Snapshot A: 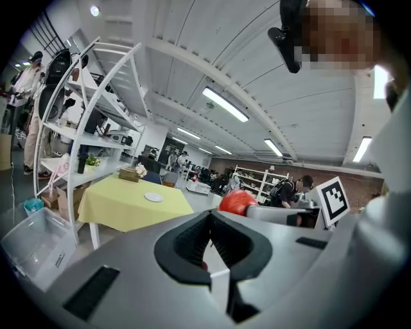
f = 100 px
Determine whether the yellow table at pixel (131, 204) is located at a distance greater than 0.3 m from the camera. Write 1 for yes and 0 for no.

1

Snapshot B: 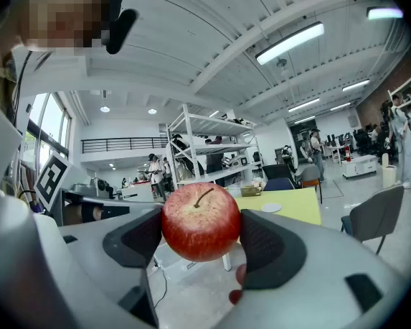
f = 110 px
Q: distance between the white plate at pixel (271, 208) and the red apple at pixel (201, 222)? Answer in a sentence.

In the real scene, the white plate at pixel (271, 208) and the red apple at pixel (201, 222) are separated by 0.86 m, point to point.

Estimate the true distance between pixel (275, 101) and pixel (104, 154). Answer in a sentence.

Pixel (104, 154) lies at a distance from pixel (275, 101) of about 8.94 m.

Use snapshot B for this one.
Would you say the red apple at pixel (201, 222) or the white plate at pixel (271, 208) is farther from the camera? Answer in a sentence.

Seen from the camera, of the red apple at pixel (201, 222) and the white plate at pixel (271, 208) the further one is the white plate.

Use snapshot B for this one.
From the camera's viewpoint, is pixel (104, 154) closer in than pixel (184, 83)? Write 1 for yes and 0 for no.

0

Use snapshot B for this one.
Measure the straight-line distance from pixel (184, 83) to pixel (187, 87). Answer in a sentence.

The Euclidean distance from pixel (184, 83) to pixel (187, 87) measures 0.10 m.

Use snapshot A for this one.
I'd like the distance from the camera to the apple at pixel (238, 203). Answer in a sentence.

The camera is separated from the apple at pixel (238, 203) by 0.15 m.

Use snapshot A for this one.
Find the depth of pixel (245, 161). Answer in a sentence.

The scene depth at pixel (245, 161) is 5.36 m.

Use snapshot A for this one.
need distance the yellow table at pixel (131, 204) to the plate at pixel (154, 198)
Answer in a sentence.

distance from the yellow table at pixel (131, 204) to the plate at pixel (154, 198) is roughly 0.22 m

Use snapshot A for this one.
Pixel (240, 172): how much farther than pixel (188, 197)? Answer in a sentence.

The depth gap between pixel (188, 197) and the farther pixel (240, 172) is 1.96 m.

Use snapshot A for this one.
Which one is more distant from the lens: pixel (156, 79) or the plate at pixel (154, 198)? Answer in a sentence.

As for pixel (156, 79) and the plate at pixel (154, 198), the farther away is pixel (156, 79).

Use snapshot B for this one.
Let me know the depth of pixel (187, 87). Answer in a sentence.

Relative to the camera, pixel (187, 87) sits at a depth of 1.99 m.

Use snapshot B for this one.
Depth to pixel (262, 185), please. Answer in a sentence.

The scene depth at pixel (262, 185) is 1.04 m.

